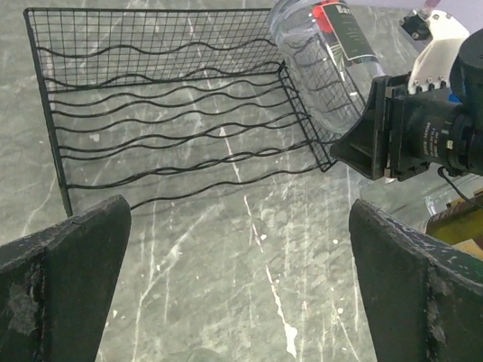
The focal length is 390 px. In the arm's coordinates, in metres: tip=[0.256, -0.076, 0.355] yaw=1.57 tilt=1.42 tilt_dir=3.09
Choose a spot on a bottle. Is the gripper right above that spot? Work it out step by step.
Bottle: pixel (320, 39)
Spot straight below the gripper: (137, 317)
Error right in the picture ≈ 0.127 m
Error up in the picture ≈ 0.262 m
Picture right, in the arm's axes = (cos(yaw), sin(yaw)) = (cos(1.57), sin(1.57)) = (0.001, 1.000)
Picture up, in the arm's axes = (-sin(yaw), cos(yaw)) = (-1.000, 0.001)
Move = error right · picture right + error up · picture up = 0.127 · (0.001, 1.000) + 0.262 · (-1.000, 0.001) = (-0.262, 0.127) m
Target = tip + move = (0.256, -0.076) + (-0.262, 0.127) = (-0.006, 0.051) m
Length of the move = √((-0.262)² + 0.127²) = 0.291 m
Lined up (within 0.02 m)? 0.291 ≥ 0.02, so no
